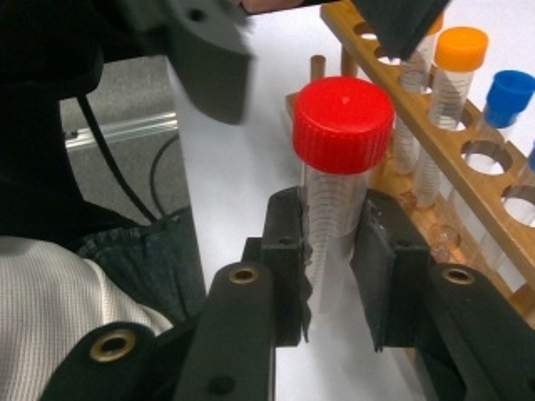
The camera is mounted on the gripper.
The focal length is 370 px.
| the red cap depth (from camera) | 6 cm |
